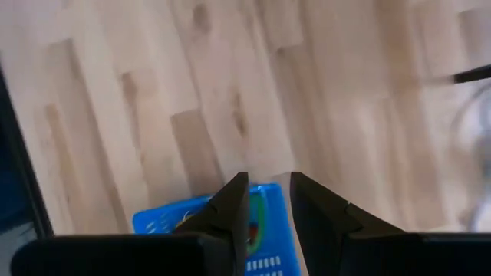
Query: Along the approach direction, how far must the gripper still advance to reach the blue basket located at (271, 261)?
A. 12.7cm B. 19.1cm
Result: A
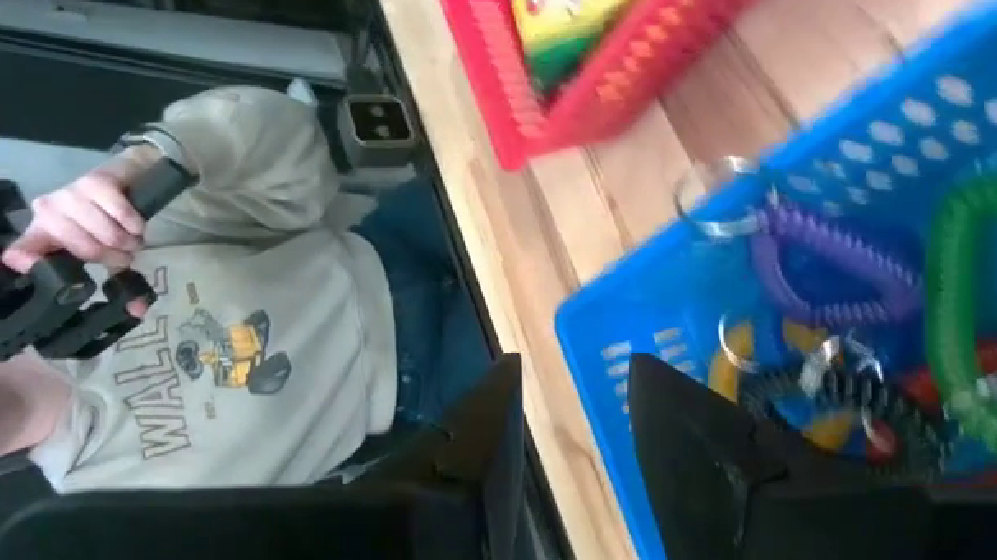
Query: Along the approach direction, how far must the gripper still advance to reach the red basket located at (679, 15)?
A. 5.7cm B. 21.2cm C. 13.7cm D. 8.9cm
Result: D
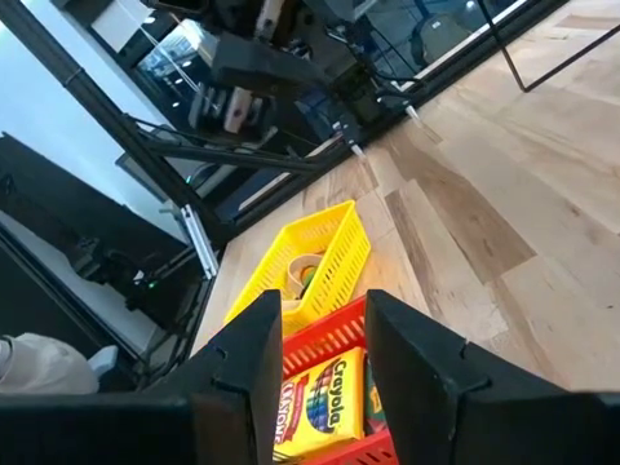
Query: Along the approach direction, how far must the gripper still advance to reach the yellow basket located at (341, 240)?
A. 15.6cm B. 8.6cm C. 28.4cm D. 51.6cm
Result: C
